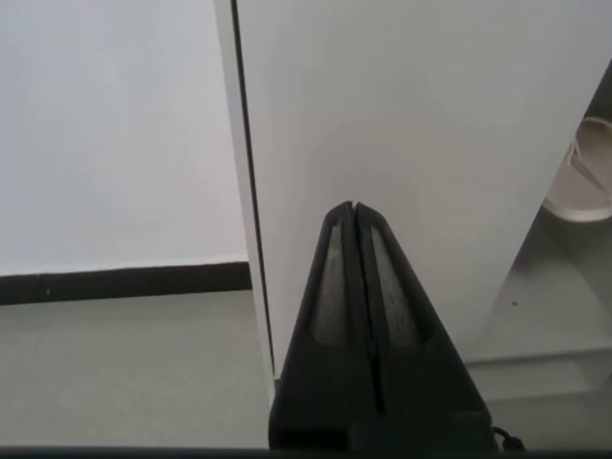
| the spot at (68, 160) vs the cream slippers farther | spot at (68, 160) |
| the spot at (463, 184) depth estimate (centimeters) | 30.5 |
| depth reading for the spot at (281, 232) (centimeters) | 31.9 |
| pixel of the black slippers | No black slippers visible. |
